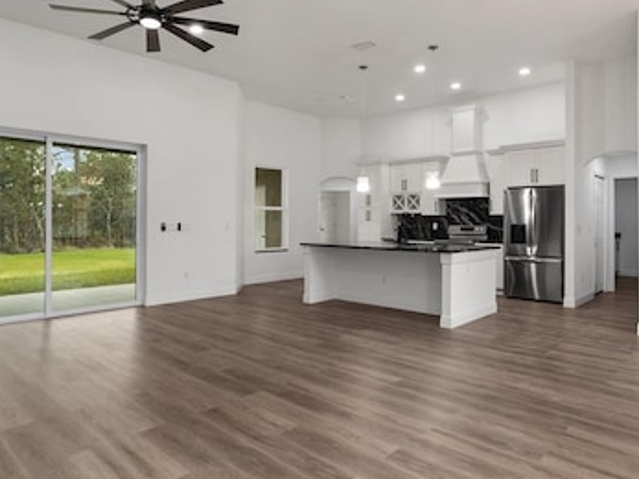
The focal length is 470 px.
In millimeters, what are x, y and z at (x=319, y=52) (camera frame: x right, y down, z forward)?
(18, -2548, 6275)

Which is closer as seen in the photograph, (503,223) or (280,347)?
(280,347)

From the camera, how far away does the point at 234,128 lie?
7.78 meters

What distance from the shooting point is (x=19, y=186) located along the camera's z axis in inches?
231

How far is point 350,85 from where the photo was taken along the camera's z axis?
7811 millimetres

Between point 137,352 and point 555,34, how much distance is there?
585 cm

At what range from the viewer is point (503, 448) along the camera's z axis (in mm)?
2573

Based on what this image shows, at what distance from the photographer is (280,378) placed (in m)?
3.77

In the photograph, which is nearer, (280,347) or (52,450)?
(52,450)

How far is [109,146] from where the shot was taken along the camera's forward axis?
21.5 ft

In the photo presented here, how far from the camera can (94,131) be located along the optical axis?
6217 millimetres

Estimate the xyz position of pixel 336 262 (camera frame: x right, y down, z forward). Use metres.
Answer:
(0.28, 0.33, 7.13)

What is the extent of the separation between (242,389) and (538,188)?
5.69 m

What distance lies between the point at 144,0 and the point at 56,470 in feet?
10.2

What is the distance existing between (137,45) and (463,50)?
14.1 feet

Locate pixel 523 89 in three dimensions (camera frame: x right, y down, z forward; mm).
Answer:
(3540, -2599, 7811)

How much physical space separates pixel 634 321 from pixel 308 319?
13.3ft

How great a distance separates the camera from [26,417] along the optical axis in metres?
3.11

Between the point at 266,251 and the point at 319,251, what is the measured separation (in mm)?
2548

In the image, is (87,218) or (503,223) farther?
(503,223)

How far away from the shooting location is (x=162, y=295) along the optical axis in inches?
274

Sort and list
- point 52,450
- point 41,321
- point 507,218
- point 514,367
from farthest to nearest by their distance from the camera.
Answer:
point 507,218 > point 41,321 > point 514,367 > point 52,450

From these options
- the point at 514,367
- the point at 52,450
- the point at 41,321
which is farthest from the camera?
the point at 41,321
